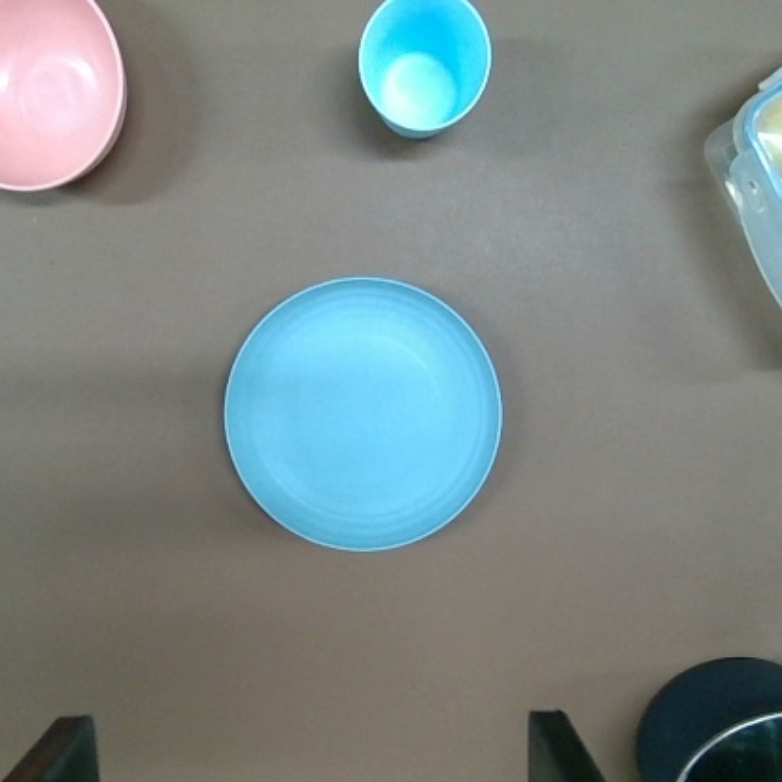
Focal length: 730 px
claw tip to the light blue plate near (363, 414) distance = 0.389 m.
